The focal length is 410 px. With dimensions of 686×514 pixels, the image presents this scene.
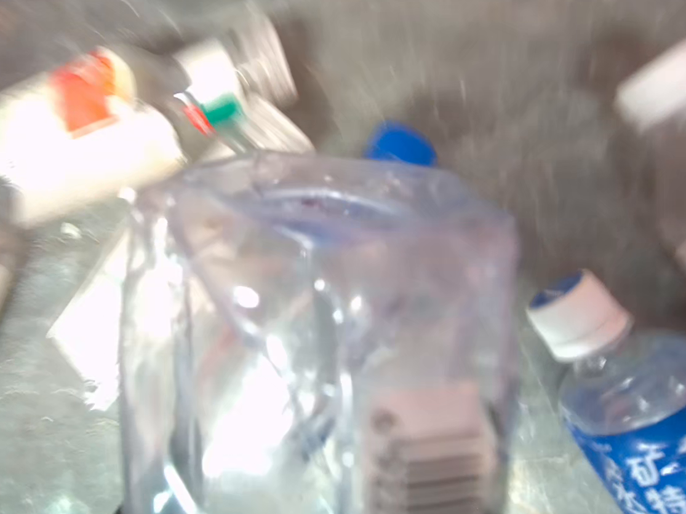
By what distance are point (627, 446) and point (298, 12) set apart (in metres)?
0.245

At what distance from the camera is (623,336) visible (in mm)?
180

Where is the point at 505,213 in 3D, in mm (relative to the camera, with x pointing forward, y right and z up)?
(225, 82, 23)

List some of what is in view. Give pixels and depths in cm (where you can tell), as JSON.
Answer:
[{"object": "white-and-red-labelled bottle", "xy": [56, 132], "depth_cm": 18.6}, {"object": "clear square-sided bottle", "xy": [319, 355]}, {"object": "blue-labelled bottle", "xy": [682, 438], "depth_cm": 16.1}]

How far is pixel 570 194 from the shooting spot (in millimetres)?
222

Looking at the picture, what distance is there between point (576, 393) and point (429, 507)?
0.464ft

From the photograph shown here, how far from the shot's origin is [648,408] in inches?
6.60

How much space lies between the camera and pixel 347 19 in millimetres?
232

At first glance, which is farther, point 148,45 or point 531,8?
point 148,45

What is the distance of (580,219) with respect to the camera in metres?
0.222

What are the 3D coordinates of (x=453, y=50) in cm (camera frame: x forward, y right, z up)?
(22.6, 6.0, 10.7)

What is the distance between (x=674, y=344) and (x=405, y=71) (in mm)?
165

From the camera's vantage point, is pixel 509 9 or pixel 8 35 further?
pixel 8 35

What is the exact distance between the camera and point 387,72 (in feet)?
0.756

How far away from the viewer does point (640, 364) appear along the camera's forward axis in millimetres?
178

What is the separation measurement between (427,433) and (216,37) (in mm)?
255

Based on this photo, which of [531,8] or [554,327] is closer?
[554,327]

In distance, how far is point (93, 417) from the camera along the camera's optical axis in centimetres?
25.8
